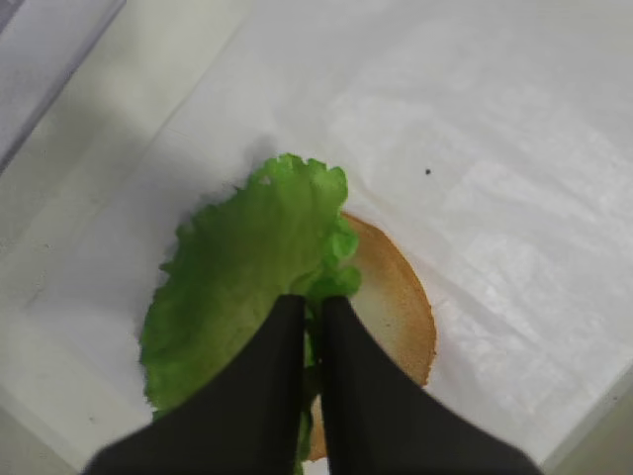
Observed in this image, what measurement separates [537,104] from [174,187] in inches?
5.78

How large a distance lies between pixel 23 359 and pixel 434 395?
176 mm

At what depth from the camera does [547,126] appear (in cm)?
18.6

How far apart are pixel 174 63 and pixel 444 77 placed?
10.7 centimetres

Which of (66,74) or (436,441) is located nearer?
(436,441)

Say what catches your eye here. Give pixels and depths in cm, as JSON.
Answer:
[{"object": "lettuce", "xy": [238, 267], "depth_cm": 16.8}]

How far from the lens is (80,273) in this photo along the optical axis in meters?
0.206

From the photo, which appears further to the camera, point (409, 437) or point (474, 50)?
point (474, 50)

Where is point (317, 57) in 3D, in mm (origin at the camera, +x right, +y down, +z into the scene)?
(-1, -65, 192)

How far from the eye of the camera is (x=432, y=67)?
0.618 feet

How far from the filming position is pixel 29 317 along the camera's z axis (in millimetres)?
209

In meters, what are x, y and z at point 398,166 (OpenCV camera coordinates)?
(0.031, -0.022, 0.191)

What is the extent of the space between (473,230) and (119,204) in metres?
0.145

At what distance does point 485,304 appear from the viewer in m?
0.191

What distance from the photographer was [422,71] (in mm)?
189

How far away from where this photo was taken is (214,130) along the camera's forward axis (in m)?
0.197

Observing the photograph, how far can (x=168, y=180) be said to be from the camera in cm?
20.0

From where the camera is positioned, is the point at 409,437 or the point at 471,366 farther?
the point at 471,366
